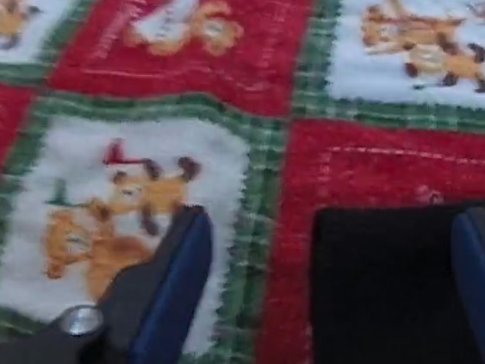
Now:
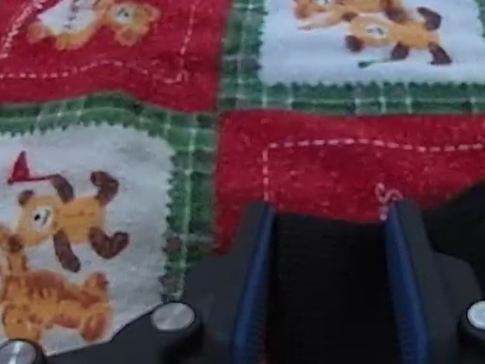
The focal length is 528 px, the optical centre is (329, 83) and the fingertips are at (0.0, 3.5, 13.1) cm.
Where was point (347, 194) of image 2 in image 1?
[393, 193]
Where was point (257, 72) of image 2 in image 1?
[325, 87]
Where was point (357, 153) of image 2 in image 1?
[406, 161]
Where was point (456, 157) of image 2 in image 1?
out of view
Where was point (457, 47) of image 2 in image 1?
out of view
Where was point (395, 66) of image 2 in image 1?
[445, 91]
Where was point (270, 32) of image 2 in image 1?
[339, 55]
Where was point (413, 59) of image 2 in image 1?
[461, 86]
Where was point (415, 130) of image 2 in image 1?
[457, 145]
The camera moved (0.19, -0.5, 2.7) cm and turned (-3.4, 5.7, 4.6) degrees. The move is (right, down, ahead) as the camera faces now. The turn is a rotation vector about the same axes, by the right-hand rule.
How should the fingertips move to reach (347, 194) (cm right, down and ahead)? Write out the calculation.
Match in image 1: (393, 193)
Lens distortion: small
Corrected for the turn = (393, 193) rotated by (3.4, -5.7, -4.6) degrees = (347, 157)
Shift in y = 157 − 194 = -37 px
Pixels from centre = 157 − 83 = 74 px
Depth = (focal length × move down − pixels from centre × move ahead) ÷ shift = (528 × (-0.5) − 74 × 2.7) ÷ (-37) = (-264 − 199.8) ÷ (-37) = -463.8 ÷ (-37) = 12.5 cm
Right of the camera = (x − centre x) × depth ÷ focal length = (347 − 329) × 12.5 ÷ 528 = 0.4 cm
Down from the camera = (y − centre y) × depth ÷ focal length = (194 − 83) × 12.5 ÷ 528 = 2.6 cm
From the fingertips = (right, down, depth) − fingertips = (0.4, 2.6, 12.5) − (0.0, 3.5, 13.1) = (0.4, -0.9, -0.6) cm
Between the fingers? yes
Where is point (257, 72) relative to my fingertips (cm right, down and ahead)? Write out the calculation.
Match in image 1: (325, 87)
Lens distortion: too large to triangulate
Depth ≈ 15.6 cm
Right of the camera = (x − centre x) × depth ÷ focal length = (257 − 329) × 15.6 ÷ 528 = -2.1 cm
Down from the camera = (y − centre y) × depth ÷ focal length = (72 − 83) × 15.6 ÷ 528 = -0.3 cm
From the fingertips = (right, down, depth) − fingertips = (-2.1, -0.3, 15.6) − (0.0, 3.5, 13.1) = (-2.1, -3.8, 2.5) cm
Between the fingers? no
